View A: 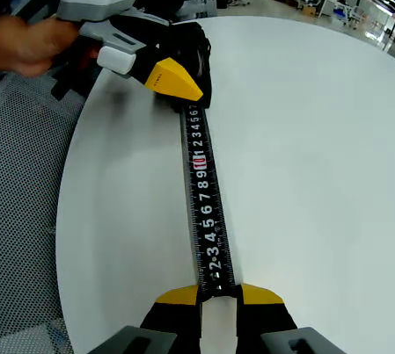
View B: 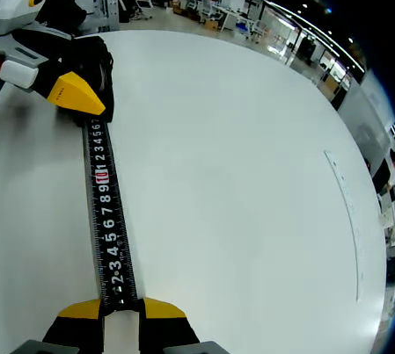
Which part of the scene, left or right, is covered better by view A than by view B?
Left

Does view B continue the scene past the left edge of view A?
No

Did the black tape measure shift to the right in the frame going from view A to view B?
No

